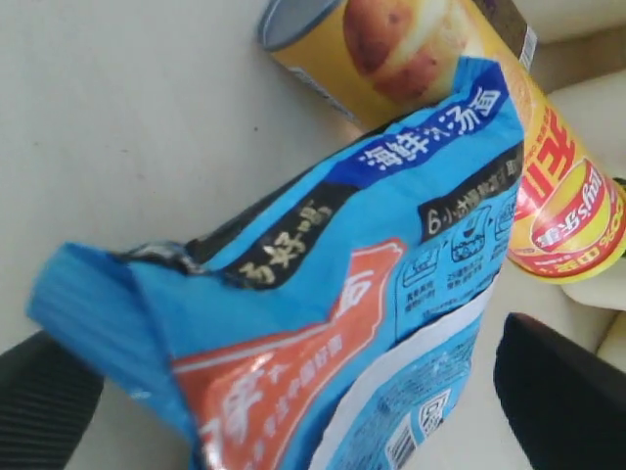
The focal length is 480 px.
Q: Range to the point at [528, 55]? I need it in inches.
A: 9.5 inches.
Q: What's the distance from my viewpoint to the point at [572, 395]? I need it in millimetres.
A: 83 millimetres.
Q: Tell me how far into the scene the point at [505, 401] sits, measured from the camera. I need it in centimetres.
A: 9.5 centimetres.
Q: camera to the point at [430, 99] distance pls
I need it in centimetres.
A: 17.7 centimetres.
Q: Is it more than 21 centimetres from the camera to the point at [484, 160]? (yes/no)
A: No.
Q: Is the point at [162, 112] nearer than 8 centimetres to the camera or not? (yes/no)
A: No.
